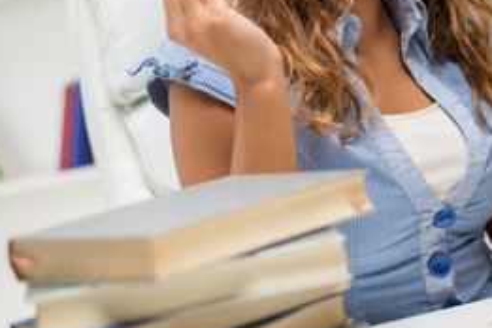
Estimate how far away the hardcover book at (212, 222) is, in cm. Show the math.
Opposite edges: (18, 277), (364, 179)
Actual size ≈ 23.8 cm
Size in the image = √((364 − 18)² + (277 − 179)²) = 360 px
Focal length ≈ 2030 px
Distance from the camera = focal length × actual size / size in the image = 2030 × 23.8 / 360 = 134.2 cm
